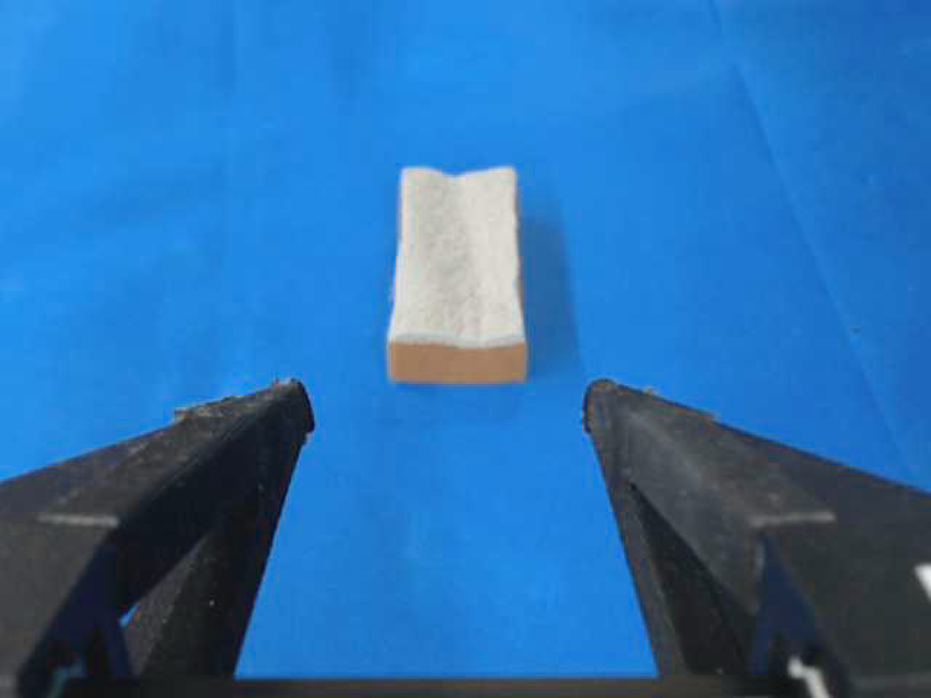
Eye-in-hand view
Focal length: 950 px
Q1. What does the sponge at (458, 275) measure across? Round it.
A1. 5 cm.

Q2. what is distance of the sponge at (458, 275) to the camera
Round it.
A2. 41 cm.

